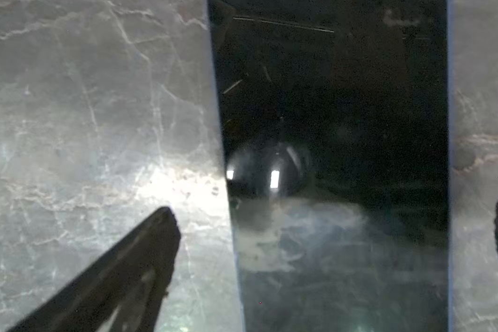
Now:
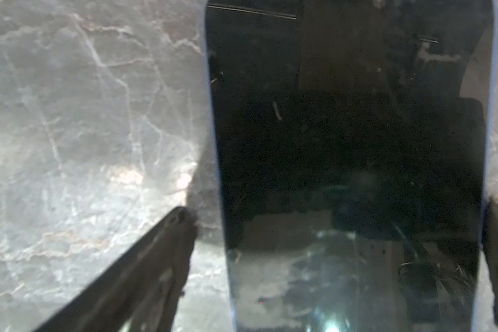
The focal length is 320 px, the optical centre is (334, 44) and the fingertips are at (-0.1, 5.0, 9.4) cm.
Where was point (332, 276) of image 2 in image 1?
[319, 223]
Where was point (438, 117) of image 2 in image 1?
[403, 75]
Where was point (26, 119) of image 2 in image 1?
[71, 89]
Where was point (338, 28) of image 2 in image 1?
[315, 1]
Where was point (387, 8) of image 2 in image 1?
out of view
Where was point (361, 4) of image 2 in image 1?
out of view
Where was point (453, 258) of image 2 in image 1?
[427, 208]
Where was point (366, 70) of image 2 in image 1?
[340, 36]
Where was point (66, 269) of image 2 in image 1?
[100, 218]
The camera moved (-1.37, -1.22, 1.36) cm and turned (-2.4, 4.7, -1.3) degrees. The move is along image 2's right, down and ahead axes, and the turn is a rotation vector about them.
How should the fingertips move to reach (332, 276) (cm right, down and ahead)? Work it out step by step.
Match in image 1: (319, 223)
Lens distortion: small
Without the rotation = (319, 223) rotated by (2.4, -4.7, 1.3) degrees = (289, 206)
Disparity in y = 206 − 276 = -70 px
Pixels from centre = 206 − 44 = 162 px
Depth = (focal length × move down − pixels from centre × move ahead) / disparity = (320 × (-1.22) − 162 × 1.36) / (-70) = (-390.4 − 220.32) / (-70) = -610.72 / (-70) = 8.7 cm
Right of the camera ≈ 0.0 cm
Down from the camera ≈ 5.9 cm
Offset = (right, down, depth) − fingertips = (0.0, 5.9, 8.7) − (-0.1, 5.0, 9.4) = (0.1, 0.9, -0.7) cm
Between the fingers? yes
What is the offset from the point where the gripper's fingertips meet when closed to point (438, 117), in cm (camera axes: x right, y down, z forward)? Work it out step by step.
Match in image 1: (403, 75)
Lens distortion: small
Without the rotation = (403, 75) rotated by (2.4, -4.7, 1.3) degrees = (375, 62)
Disparity in x = 375 − 438 = -63 px
Pixels from centre = 375 − 334 = 41 px
Depth = (focal length × move right − pixels from centre × move ahead) / disparity = (320 × (-1.37) − 41 × 1.36) / (-63) = (-438.4 − 55.76) / (-63) = -494.16 / (-63) = 7.8 cm
Right of the camera = (x − centre x) × depth / focal length = (438 − 334) × 7.8 / 320 = 2.5 cm
Down from the camera = (y − centre y) × depth / focal length = (117 − 44) × 7.8 / 320 = 1.8 cm
Offset = (right, down, depth) − fingertips = (2.5, 1.8, 7.8) − (-0.1, 5.0, 9.4) = (2.6, -3.2, -1.6) cm
Between the fingers? no
